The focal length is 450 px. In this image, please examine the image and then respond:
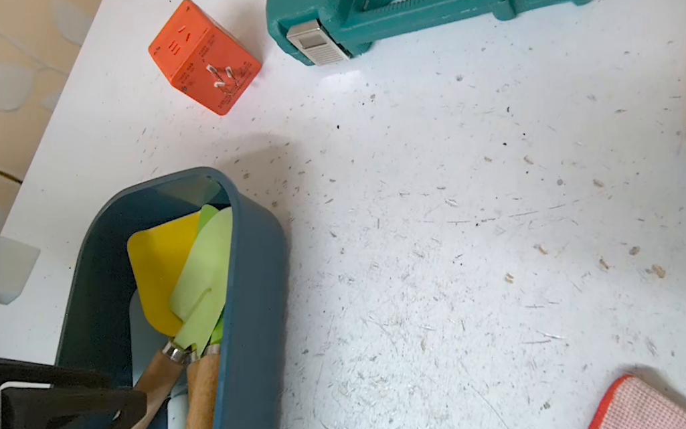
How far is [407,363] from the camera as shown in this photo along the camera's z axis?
273 millimetres

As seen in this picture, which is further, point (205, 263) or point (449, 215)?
point (205, 263)

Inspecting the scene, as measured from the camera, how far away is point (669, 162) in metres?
0.22

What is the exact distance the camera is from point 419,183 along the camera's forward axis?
0.30m

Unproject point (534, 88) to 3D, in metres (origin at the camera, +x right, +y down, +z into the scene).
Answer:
(0.123, -0.075, 0.274)

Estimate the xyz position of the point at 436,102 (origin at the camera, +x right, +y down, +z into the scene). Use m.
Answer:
(0.067, -0.074, 0.311)

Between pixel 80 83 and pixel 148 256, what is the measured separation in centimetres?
32.8

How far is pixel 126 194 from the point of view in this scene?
0.36 meters

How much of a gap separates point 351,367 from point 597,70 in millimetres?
231

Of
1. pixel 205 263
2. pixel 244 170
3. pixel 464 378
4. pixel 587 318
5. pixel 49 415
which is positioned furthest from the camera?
pixel 244 170

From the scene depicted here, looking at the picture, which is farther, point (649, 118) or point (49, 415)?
point (49, 415)

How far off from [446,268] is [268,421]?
148mm

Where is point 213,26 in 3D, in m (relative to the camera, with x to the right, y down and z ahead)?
(-0.102, -0.142, 0.381)

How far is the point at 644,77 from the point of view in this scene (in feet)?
0.79

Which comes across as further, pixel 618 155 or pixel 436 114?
pixel 436 114

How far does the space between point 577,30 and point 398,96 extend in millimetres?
126

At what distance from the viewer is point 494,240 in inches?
10.35

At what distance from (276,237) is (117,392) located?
0.440ft

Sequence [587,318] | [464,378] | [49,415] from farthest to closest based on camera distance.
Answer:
[49,415] → [464,378] → [587,318]

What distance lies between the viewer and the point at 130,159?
49.2 cm

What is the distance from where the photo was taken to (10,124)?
65.2cm

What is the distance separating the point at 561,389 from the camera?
223 mm

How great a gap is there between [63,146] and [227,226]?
0.34 metres
